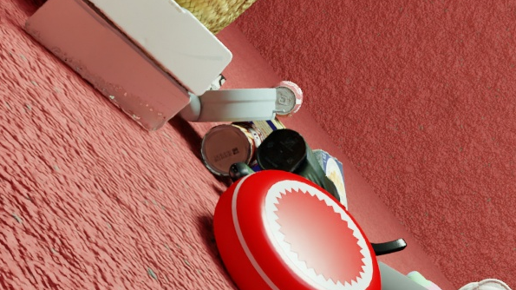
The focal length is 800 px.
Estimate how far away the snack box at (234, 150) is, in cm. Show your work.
Edge pixels: (201, 141), (260, 141)
Actual size ≈ 8.2 cm
Apparent size = 260 - 201 = 59 px
Distance = focal length × actual size / apparent size = 800 × 8.2 / 59 = 111.2 cm
